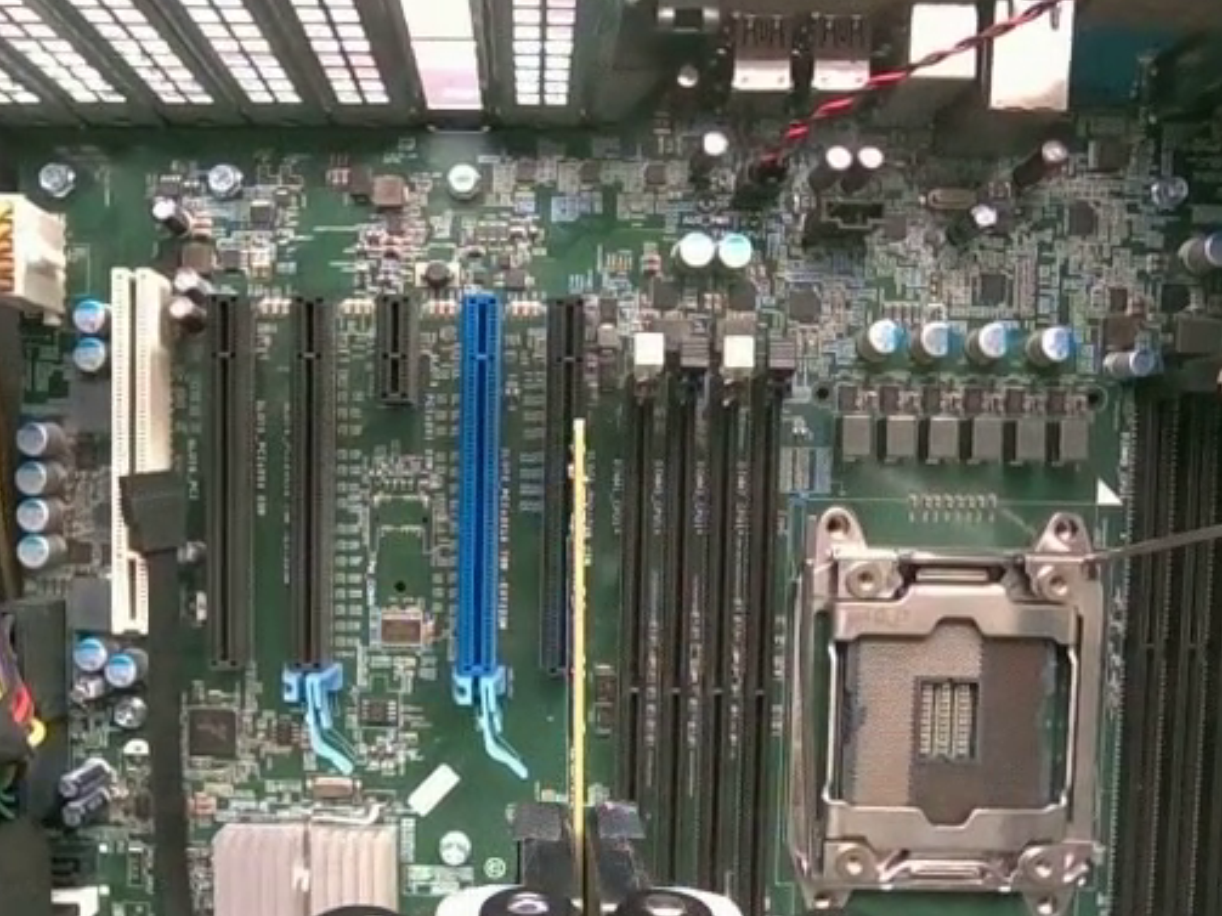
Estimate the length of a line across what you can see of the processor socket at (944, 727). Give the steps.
Physical size ≈ 8.3 cm
Edge pixels: (939, 887), (950, 552)
Size in the image = √((950 - 939)² + (887 - 552)²) = 335 px
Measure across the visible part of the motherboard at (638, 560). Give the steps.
Physical size ≈ 26.0 cm
Edge pixels: (25, 560), (1101, 560)
Size in the image = 1101 - 25 = 1076 px
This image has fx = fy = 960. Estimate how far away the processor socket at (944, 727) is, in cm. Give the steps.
Depth = focal length · physical size / size in the image = 960 · 8.3 / 335 = 23.8 cm
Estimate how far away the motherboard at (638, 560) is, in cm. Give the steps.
Depth = focal length · physical size / size in the image = 960 · 26.0 / 1076 = 23.2 cm
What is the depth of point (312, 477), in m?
0.229
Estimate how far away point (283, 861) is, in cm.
23.4
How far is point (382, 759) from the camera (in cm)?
24.0
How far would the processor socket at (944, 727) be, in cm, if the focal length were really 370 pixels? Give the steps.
Depth = focal length · physical size / size in the image = 370 · 8.3 / 335 = 9.2 cm
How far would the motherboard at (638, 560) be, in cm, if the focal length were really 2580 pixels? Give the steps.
Depth = focal length · physical size / size in the image = 2580 · 26.0 / 1076 = 62.3 cm
